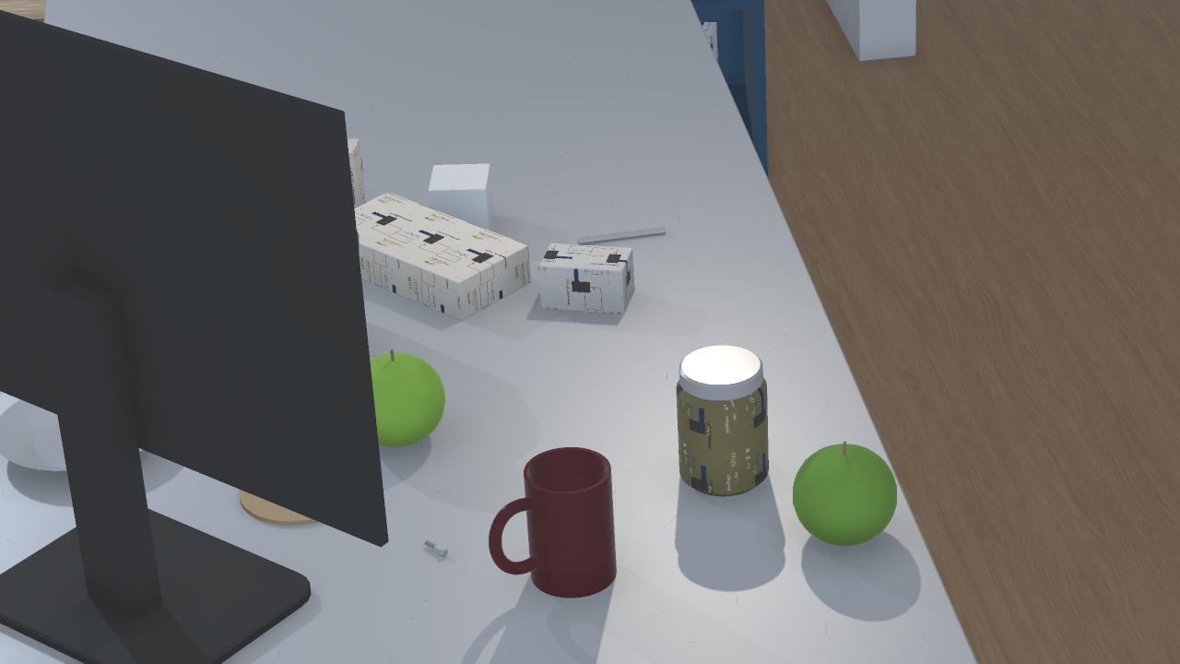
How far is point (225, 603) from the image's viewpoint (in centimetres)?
204.8

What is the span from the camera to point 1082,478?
342.4 centimetres

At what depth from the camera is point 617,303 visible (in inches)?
95.59

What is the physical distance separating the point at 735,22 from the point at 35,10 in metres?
1.341

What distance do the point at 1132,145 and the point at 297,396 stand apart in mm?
2650

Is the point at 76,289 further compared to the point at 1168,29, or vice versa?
the point at 1168,29

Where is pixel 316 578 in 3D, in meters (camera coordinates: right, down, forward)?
(-0.210, 0.190, 2.089)

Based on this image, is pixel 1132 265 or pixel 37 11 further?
pixel 37 11

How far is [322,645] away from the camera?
201.2 centimetres

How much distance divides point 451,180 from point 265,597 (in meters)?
0.627

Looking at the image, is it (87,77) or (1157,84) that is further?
(1157,84)

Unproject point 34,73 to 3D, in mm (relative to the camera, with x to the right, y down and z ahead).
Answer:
(-383, -178, 1874)

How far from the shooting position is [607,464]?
203.7 centimetres

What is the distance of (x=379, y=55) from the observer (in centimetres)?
297.2

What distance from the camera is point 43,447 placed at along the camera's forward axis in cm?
227.3

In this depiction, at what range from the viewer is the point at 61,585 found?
2.081 meters

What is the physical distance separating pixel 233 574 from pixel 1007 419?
5.540 ft

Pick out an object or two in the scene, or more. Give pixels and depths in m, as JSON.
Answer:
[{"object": "jar", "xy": [722, 420], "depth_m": 2.121}, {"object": "mug", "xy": [563, 524], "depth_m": 2.017}]
